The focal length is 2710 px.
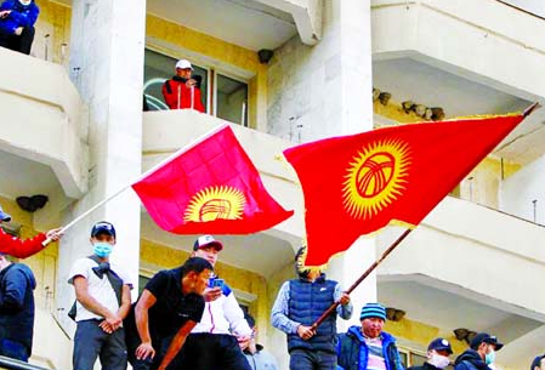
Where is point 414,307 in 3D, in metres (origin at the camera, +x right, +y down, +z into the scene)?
(1.53, 1.32, 29.17)

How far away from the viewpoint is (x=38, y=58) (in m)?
26.4

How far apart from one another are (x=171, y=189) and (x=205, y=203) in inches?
12.3

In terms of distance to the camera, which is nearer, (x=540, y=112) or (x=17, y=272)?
(x=17, y=272)

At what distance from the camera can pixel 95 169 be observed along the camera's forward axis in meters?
26.2

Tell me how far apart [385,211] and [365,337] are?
1158mm

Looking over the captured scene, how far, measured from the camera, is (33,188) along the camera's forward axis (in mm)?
26664

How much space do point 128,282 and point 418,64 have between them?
8475 millimetres

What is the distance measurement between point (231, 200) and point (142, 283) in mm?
4597

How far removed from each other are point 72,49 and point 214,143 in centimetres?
440

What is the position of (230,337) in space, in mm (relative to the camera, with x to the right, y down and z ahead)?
(-344, 1239, 21964)

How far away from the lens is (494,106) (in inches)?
1201

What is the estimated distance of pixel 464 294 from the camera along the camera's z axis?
28740 millimetres

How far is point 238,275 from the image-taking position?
1118 inches

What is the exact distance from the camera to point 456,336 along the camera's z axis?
30.0 m

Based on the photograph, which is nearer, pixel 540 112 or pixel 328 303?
pixel 328 303

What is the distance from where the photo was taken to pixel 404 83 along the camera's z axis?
29.9m

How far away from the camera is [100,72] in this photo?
2667cm

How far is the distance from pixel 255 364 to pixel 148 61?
629 cm

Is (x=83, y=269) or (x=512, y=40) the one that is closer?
(x=83, y=269)

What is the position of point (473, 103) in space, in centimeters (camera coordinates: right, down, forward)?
(226, -91, 3041)
